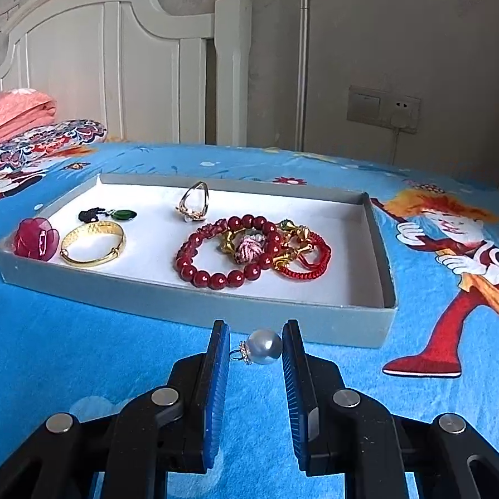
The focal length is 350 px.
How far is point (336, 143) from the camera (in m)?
0.831
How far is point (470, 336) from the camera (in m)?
0.199
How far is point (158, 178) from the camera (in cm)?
35.1
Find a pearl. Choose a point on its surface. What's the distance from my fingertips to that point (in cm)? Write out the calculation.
Where the fingertips would meet: pixel (258, 343), depth ≈ 12.9 cm
Pearl: pixel (263, 344), depth ≈ 12.0 cm
Forward = object depth - fingertip depth = 12.0 - 12.9 = -0.9 cm
Right of the fingertips ≈ 0.2 cm
Down from the fingertips ≈ -0.2 cm
Total distance = sqrt(forward^2 + right^2 + down^2) = sqrt((-0.9)^2 + 0.2^2 + (-0.2)^2) = 0.9 cm
